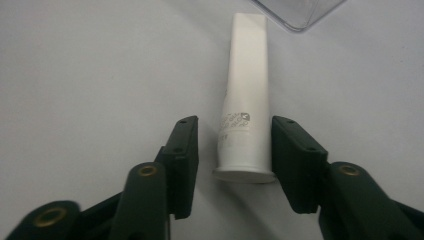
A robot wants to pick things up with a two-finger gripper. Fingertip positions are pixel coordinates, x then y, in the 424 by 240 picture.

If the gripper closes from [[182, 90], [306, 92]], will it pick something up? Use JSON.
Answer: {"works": true}

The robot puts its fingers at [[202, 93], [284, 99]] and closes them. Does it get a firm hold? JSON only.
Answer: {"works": true}

